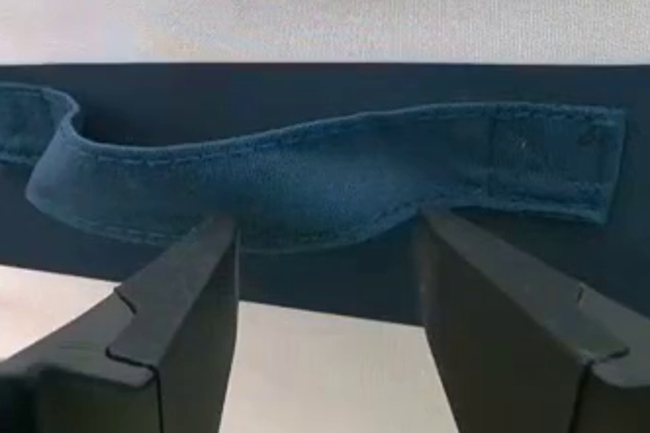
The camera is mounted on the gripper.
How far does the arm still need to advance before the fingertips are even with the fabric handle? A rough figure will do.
1 centimeter
